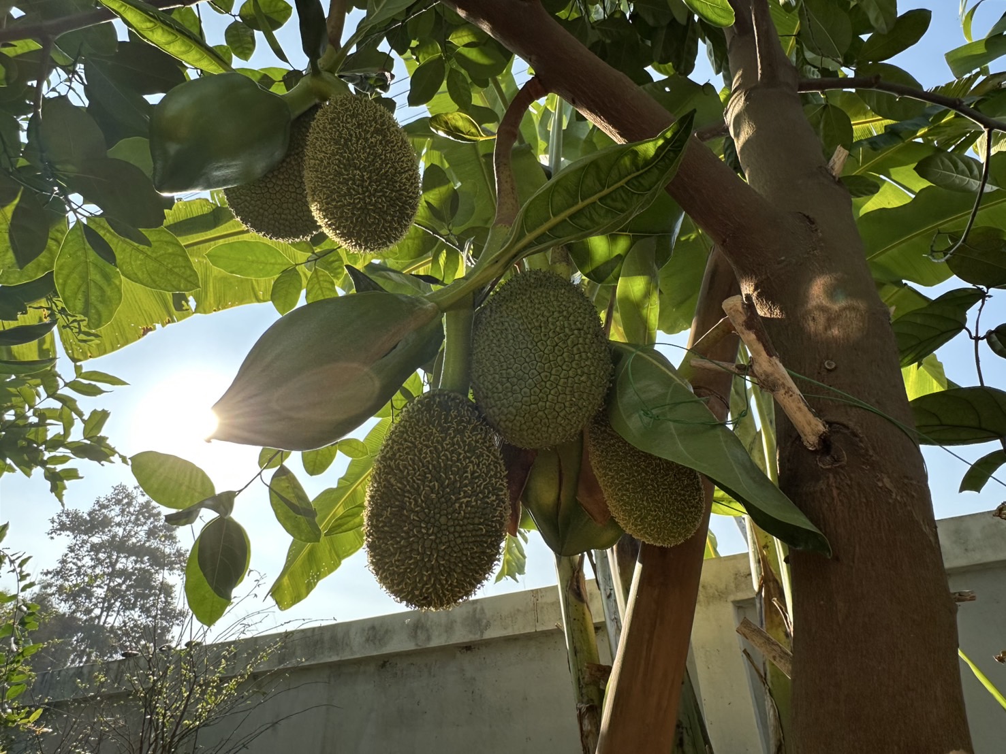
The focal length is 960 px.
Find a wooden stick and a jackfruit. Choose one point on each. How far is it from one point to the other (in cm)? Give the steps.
Wooden stick: at (774, 372), depth ≈ 56.9 cm
Jackfruit: at (436, 503), depth ≈ 62.4 cm
Offset across the image ≈ 22.2 cm
Depth offset = 62.4 − 56.9 = 5.5 cm
Distance = √(offset across the image² + depth offset²) = √(22.2² + 5.5²) = 22.9 cm
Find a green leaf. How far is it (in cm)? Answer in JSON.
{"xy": [698, 441], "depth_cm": 58.3}
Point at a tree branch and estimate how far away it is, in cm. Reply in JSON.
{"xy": [507, 150], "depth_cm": 76.5}
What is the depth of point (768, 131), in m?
0.75
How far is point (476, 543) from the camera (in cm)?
62.9
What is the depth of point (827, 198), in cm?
68.9
